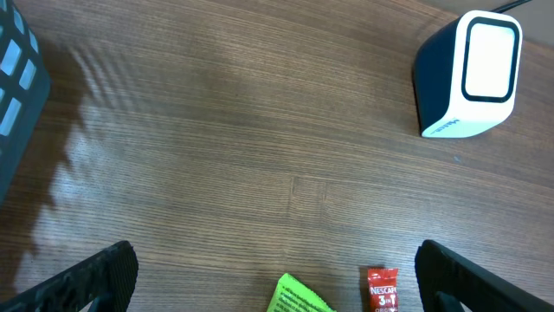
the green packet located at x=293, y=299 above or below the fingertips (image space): Below.
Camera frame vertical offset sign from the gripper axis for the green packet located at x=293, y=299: Down.
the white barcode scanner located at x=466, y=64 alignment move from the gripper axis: 196 mm to the right, 31 mm up.
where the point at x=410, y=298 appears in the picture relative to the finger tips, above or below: Below.
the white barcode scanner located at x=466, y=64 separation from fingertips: 306 mm.
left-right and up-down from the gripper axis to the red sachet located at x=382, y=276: 108 mm to the right, 167 mm down.
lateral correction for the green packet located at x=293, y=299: Right.
